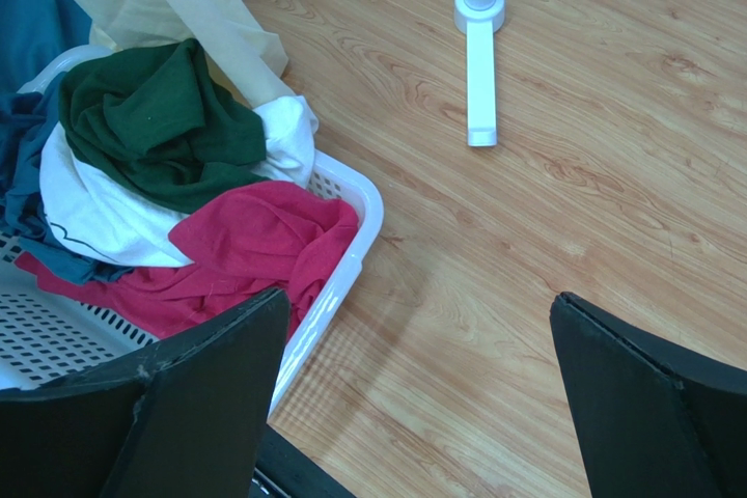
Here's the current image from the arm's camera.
range to the basket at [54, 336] from gripper tips (mm): 400
